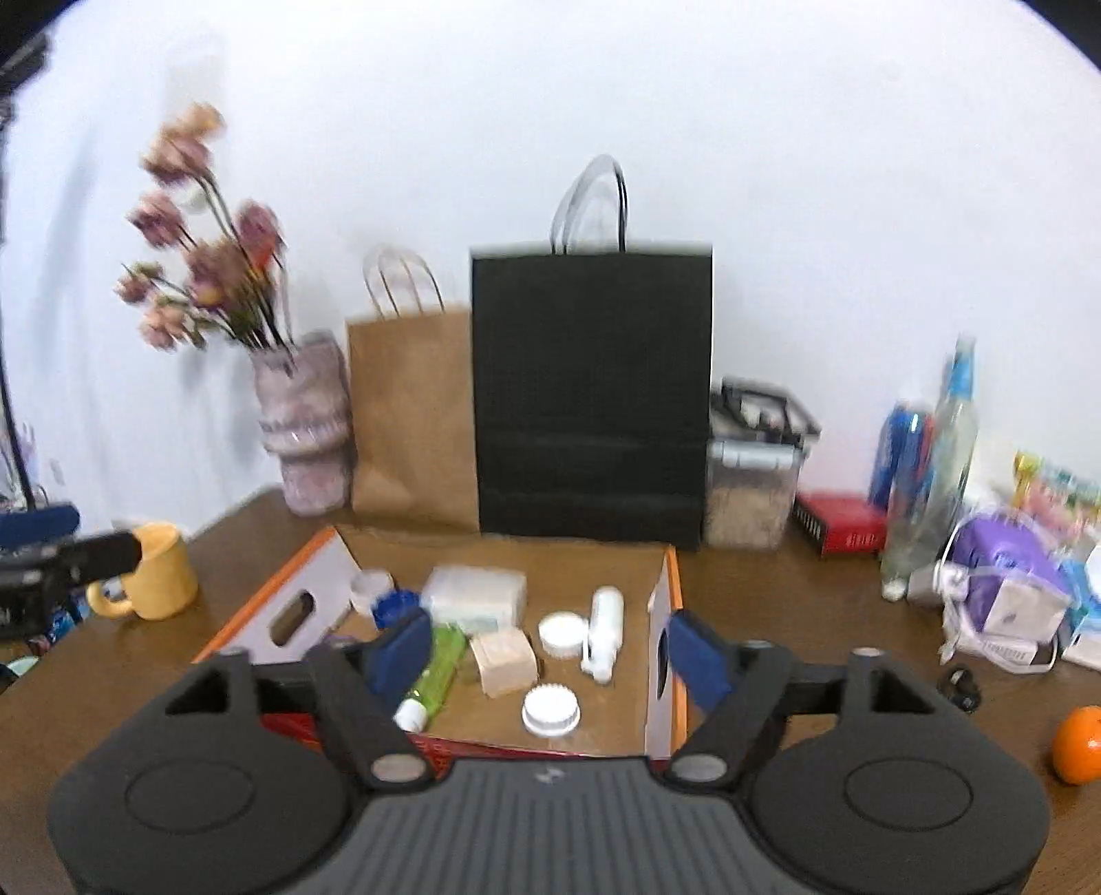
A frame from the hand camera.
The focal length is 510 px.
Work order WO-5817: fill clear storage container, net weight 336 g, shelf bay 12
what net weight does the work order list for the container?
The work order lists a net weight of 336 g.
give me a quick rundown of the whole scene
A brown table against a white wall, with a shallow open cardboard box in front holding small items like a green tube and some white lids. Behind it are a vase of flowers, a couple of paper bags and a clear plastic container. A yellow mug sits on the left, and a glass bottle, cans, packets and an orange fruit are on the right.
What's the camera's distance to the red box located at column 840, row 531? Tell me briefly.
Looks like 20.4 inches.
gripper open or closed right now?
Open, jaws wide apart
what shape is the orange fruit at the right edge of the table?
It's round, roughly a sphere.
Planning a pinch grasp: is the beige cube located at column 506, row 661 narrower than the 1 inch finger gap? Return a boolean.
False
